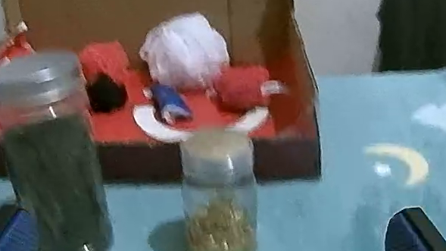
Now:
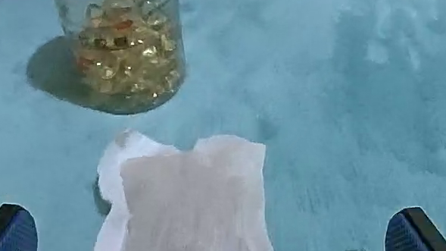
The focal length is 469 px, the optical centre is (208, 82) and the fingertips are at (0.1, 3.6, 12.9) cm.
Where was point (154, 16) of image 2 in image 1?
[243, 212]
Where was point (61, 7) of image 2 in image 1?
[188, 205]
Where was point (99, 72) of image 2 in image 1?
[207, 244]
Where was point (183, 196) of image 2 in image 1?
out of view
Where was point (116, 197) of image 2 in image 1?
out of view
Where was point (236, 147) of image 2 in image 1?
out of view
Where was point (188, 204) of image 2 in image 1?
out of view
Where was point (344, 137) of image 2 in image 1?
out of view
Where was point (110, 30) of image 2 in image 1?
[212, 219]
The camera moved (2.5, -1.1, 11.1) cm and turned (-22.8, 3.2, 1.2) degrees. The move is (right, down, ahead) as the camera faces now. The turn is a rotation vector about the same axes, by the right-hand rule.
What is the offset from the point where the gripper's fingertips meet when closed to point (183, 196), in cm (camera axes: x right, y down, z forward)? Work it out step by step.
Match in image 1: out of view, so can't triangulate
Depth by eye ≈ 13.5 cm
Right of the camera = (x - centre x) · depth / focal length = (183 - 208) · 13.5 / 469 = -0.7 cm
Down from the camera = (y - centre y) · depth / focal length = (196 - 82) · 13.5 / 469 = 3.3 cm
From the fingertips = (right, down, depth) - fingertips = (-0.7, 3.3, 13.5) - (0.1, 3.6, 12.9) = (-0.8, -0.3, 0.6) cm
Between the fingers? maybe
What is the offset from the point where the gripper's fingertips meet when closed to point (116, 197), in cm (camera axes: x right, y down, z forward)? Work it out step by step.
Match in image 1: out of view, so can't triangulate
Depth by eye ≈ 13.6 cm
Right of the camera = (x - centre x) · depth / focal length = (116 - 208) · 13.6 / 469 = -2.7 cm
Down from the camera = (y - centre y) · depth / focal length = (197 - 82) · 13.6 / 469 = 3.3 cm
From the fingertips = (right, down, depth) - fingertips = (-2.7, 3.3, 13.6) - (0.1, 3.6, 12.9) = (-2.8, -0.3, 0.7) cm
Between the fingers? maybe
